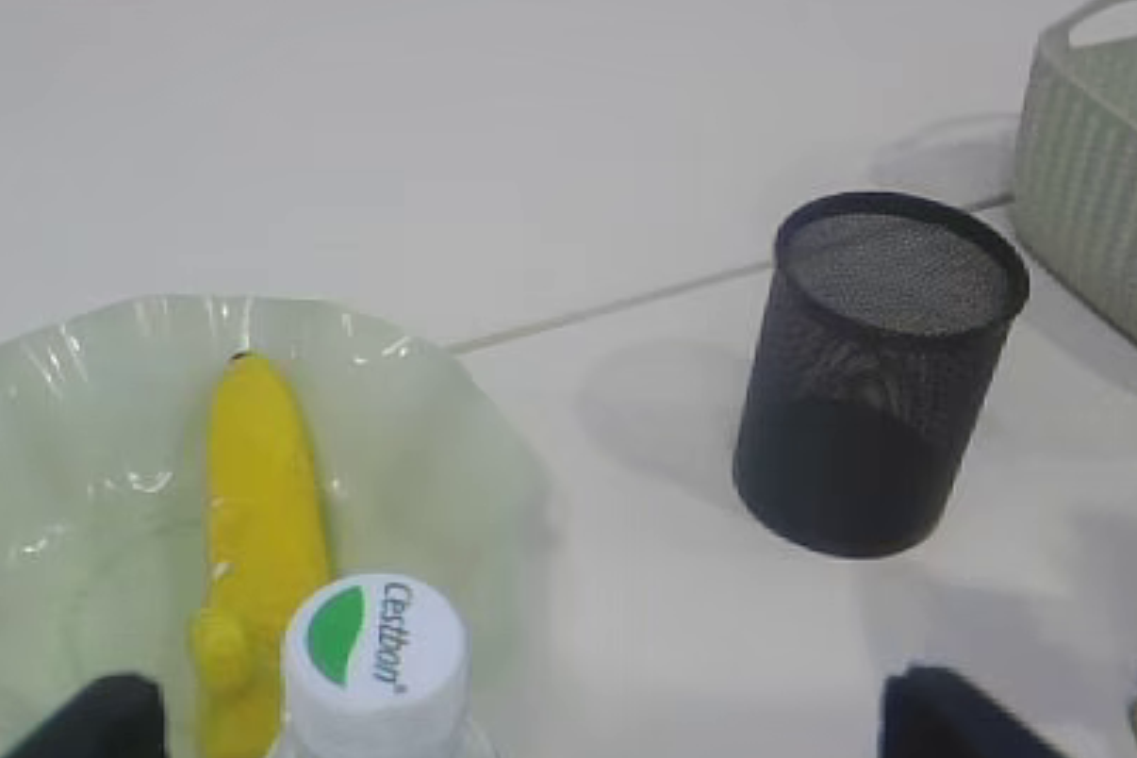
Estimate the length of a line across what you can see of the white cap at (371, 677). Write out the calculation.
Physical size ≈ 3.1 cm
Edge pixels: (284, 677), (465, 677)
Size in the image = 465 - 284 = 181 px
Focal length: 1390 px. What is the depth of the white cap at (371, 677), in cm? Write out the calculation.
Depth = focal length × physical size / size in the image = 1390 × 3.1 / 181 = 23.8 cm
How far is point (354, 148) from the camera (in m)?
0.689
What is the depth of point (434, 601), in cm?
24.7
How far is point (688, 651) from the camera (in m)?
0.464
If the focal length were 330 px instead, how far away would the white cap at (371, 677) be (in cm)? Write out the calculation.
Depth = focal length × physical size / size in the image = 330 × 3.1 / 181 = 5.7 cm
